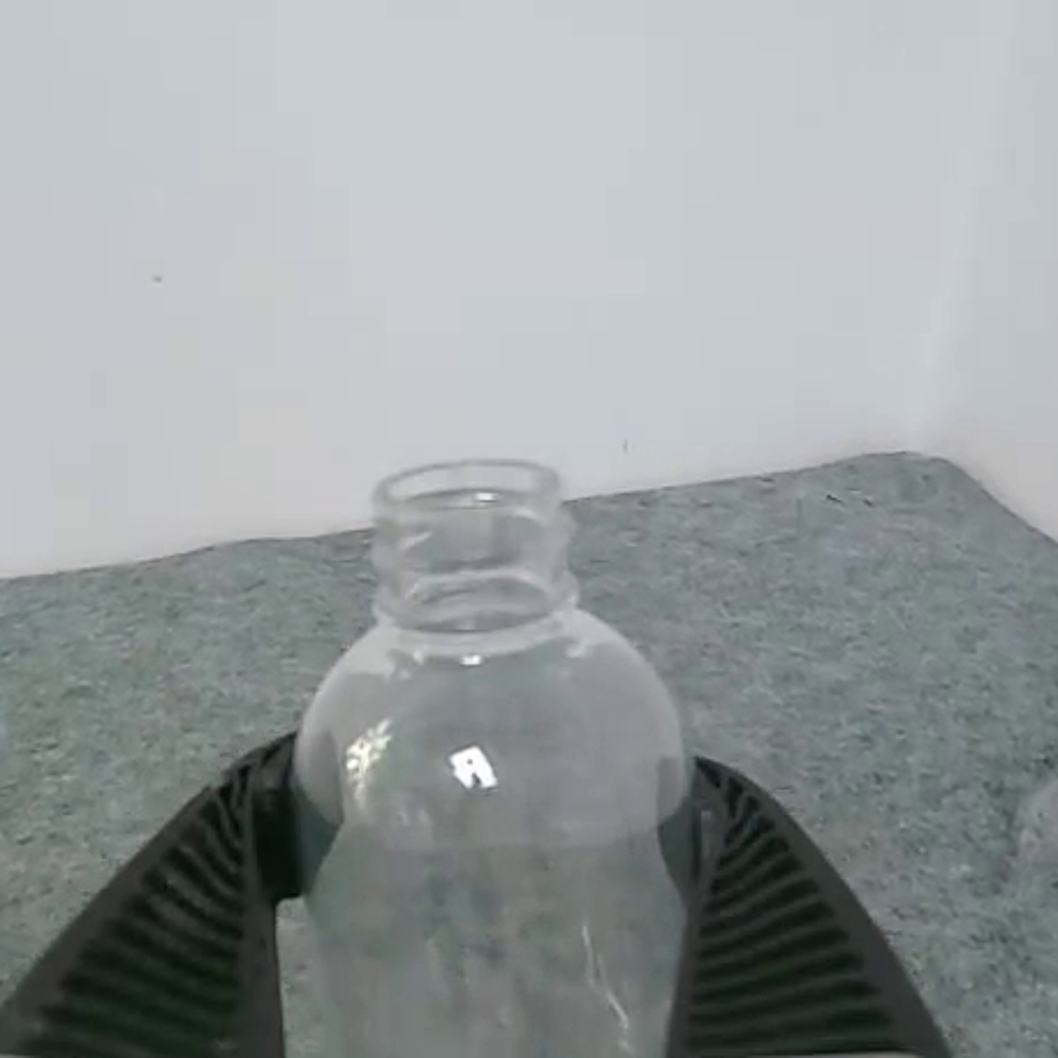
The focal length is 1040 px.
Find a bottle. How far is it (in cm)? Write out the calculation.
Location: (494, 769)
Edge pixels: (295, 785), (691, 785)
Size in pixels = 691 - 295 = 396 px
Physical size ≈ 4.4 cm
Distance = focal length * physical size / size in pixels = 1040 * 4.4 / 396 = 11.6 cm
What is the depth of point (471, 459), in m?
0.559
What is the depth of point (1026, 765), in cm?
39.7
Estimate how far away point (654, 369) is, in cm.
57.7
